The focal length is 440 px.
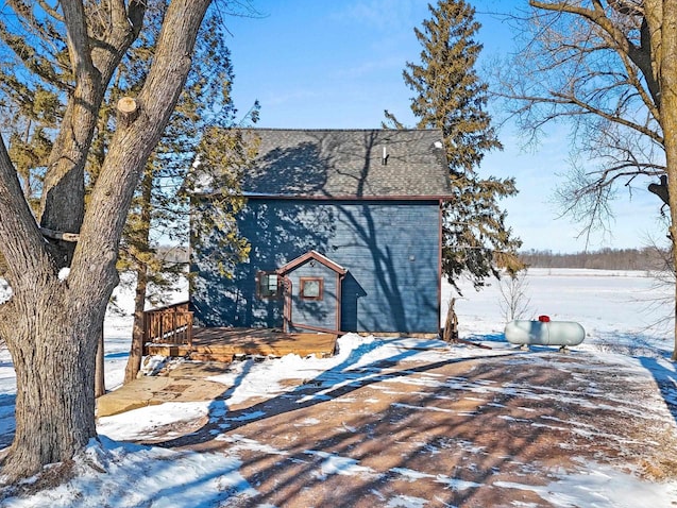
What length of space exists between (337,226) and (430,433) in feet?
28.0

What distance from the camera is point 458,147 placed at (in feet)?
60.4

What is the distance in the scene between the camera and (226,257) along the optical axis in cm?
1121

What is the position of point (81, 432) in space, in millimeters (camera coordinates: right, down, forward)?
(-2345, 1623, 4054)

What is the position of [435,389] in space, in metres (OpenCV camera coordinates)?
(1.74, 2.43, 7.96)

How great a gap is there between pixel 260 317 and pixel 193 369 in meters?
4.29

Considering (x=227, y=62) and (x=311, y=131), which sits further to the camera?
(x=311, y=131)

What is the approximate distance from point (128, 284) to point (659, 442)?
993 cm

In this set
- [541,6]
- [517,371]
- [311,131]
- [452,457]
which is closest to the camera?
[452,457]

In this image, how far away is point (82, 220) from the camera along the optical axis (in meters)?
4.72

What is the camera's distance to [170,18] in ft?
14.2

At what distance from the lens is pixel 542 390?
807cm

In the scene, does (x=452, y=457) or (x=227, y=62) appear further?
(x=227, y=62)

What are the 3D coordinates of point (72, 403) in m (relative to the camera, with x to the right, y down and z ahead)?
(-2.39, 1.34, 4.00)

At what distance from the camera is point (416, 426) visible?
6.12 m

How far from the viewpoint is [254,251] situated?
13.7 meters

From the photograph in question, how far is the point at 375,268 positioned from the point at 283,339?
3662 millimetres

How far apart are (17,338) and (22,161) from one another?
4768 mm

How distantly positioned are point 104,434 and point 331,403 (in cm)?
323

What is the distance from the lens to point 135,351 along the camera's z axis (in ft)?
32.1

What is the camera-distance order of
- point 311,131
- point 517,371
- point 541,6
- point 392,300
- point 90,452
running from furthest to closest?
point 311,131 > point 392,300 > point 517,371 > point 541,6 > point 90,452

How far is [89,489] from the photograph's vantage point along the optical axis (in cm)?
366

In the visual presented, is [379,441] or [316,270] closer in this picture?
[379,441]
